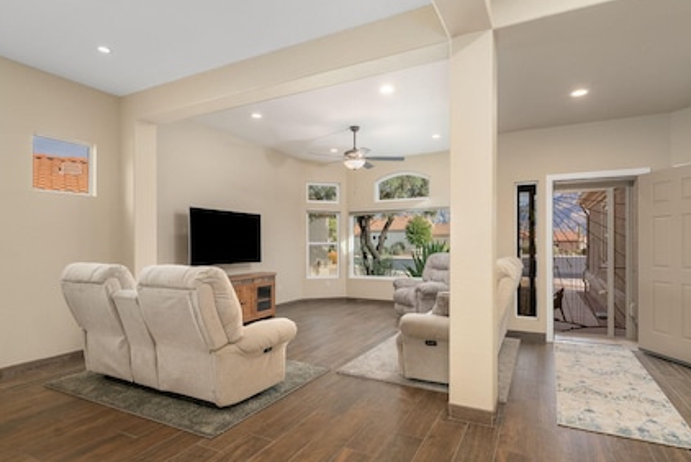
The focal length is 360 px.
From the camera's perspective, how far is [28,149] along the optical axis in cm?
390

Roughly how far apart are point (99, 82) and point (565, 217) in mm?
8066

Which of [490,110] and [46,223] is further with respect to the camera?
[46,223]

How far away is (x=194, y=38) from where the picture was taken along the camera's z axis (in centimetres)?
339

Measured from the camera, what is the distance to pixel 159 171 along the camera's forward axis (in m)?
5.29

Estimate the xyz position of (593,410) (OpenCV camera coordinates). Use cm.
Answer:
(194, 141, 268)

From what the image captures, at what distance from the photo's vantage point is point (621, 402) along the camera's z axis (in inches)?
111

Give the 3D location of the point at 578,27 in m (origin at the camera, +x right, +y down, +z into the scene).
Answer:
(1.68, -1.44, 2.61)

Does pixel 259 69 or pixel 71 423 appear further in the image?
pixel 259 69

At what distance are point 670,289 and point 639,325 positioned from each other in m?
0.58

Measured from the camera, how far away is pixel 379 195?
312 inches

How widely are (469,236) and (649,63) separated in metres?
2.42

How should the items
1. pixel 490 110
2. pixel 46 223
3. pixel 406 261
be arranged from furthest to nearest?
pixel 406 261 > pixel 46 223 > pixel 490 110

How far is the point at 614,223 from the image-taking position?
5.28m

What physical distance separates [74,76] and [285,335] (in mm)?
3751

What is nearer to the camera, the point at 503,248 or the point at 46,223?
the point at 46,223

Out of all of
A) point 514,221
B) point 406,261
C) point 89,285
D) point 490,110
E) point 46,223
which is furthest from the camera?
point 406,261

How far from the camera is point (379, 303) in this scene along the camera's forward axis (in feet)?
24.8

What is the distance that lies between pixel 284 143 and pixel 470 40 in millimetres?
4527

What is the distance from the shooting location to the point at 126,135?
4.65m

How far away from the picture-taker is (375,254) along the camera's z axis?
8082 mm

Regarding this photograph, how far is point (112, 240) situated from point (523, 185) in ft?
18.1

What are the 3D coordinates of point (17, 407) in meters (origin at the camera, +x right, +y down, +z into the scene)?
(-2.62, 1.42, 2.88)
